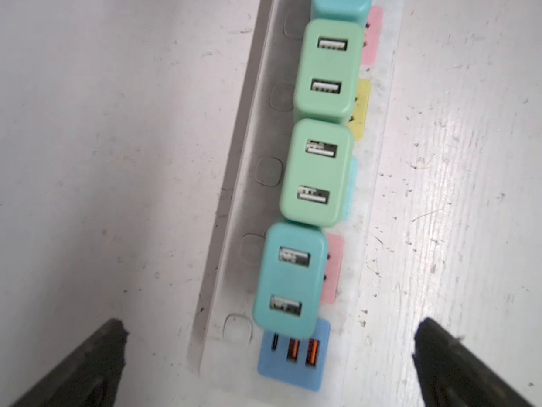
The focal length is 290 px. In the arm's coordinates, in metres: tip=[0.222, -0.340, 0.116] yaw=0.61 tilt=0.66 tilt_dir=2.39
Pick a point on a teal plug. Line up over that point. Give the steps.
Teal plug: at (290, 276)
Spot straight below the gripper: (274, 312)
Error right in the picture ≈ 0.006 m
Error up in the picture ≈ 0.013 m
Picture right, in the arm's axes = (cos(yaw), sin(yaw)) = (cos(0.61), sin(0.61)) = (0.820, 0.573)
Picture up, in the arm's axes = (-sin(yaw), cos(yaw)) = (-0.573, 0.820)
Move = error right × picture right + error up × picture up = 0.006 × (0.820, 0.573) + 0.013 × (-0.573, 0.820) = (-0.003, 0.014) m
Target = tip + move = (0.222, -0.340) + (-0.003, 0.014) = (0.219, -0.326) m
Length of the move = √((-0.003)² + 0.014²) = 0.014 m
Lined up to begin with (within 0.02 m)? 0.014 < 0.02, so yes
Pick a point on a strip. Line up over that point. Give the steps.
Strip: at (236, 199)
Spot straight below the gripper: (274, 312)
Error right in the picture ≈ -0.027 m
Error up in the picture ≈ 0.045 m
Picture right, in the arm's axes = (cos(yaw), sin(yaw)) = (cos(0.61), sin(0.61)) = (0.820, 0.573)
Picture up, in the arm's axes = (-sin(yaw), cos(yaw)) = (-0.573, 0.820)
Move = error right × picture right + error up × picture up = -0.027 × (0.820, 0.573) + 0.045 × (-0.573, 0.820) = (-0.048, 0.021) m
Target = tip + move = (0.222, -0.340) + (-0.048, 0.021) = (0.174, -0.319) m
Length of the move = √((-0.048)² + 0.021²) = 0.052 m
Lined up to begin with (within 0.02 m)? 0.052 ≥ 0.02, so no
